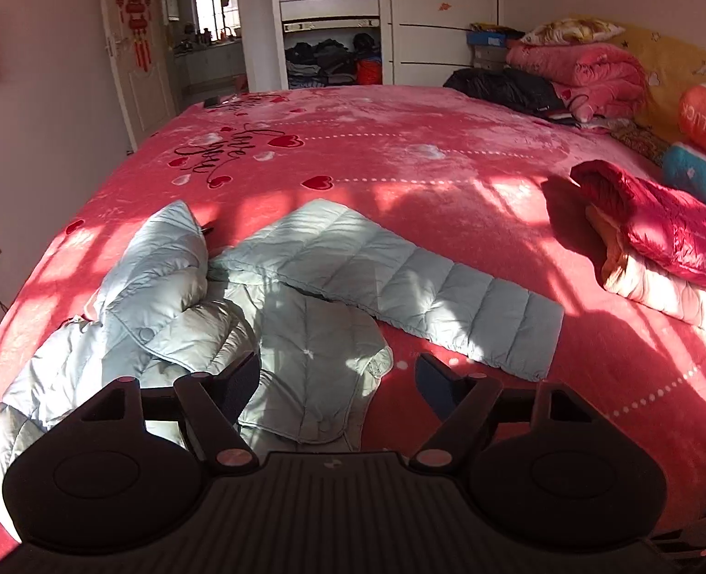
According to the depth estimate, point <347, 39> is 2.0 meters from the camera.
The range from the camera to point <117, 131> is 1.7 meters.
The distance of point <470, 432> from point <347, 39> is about 2.7 meters.
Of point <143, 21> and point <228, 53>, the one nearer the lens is point <143, 21>.
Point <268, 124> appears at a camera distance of 1.0 meters.
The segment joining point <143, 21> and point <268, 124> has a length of 2.0 meters.
